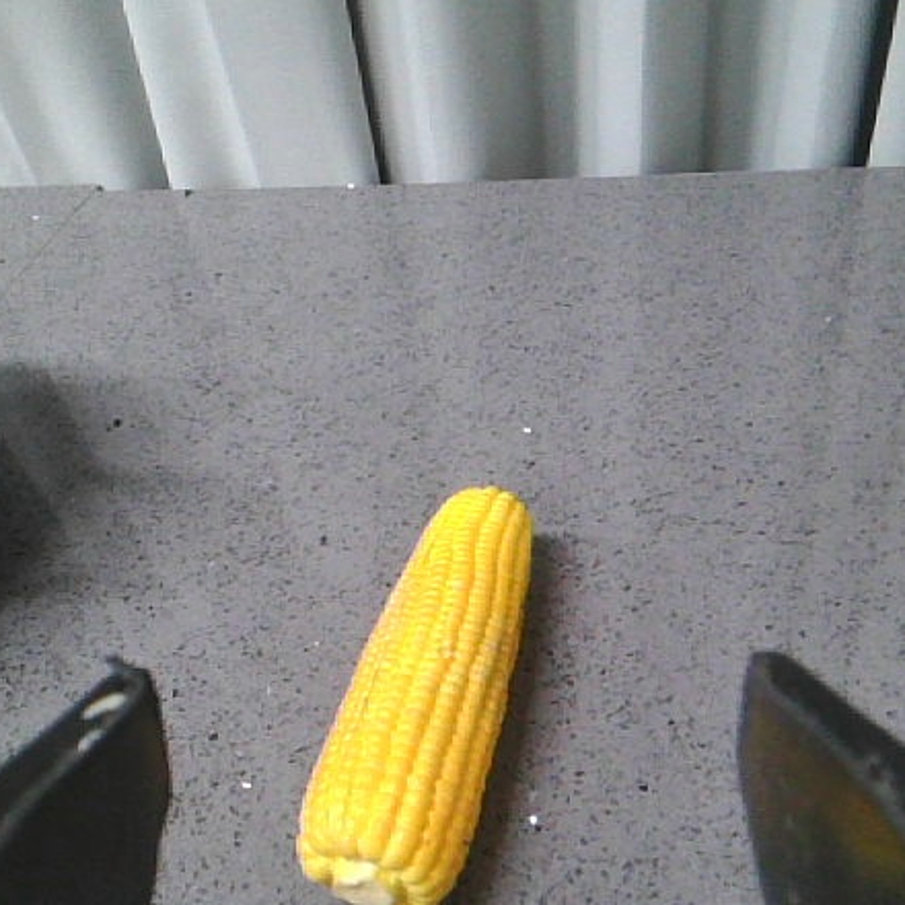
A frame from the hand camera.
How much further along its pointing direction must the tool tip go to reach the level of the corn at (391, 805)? 12.9 cm
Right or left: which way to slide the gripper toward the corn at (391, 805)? left
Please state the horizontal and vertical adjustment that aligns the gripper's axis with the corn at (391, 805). left by 1.3 cm, down by 11.8 cm
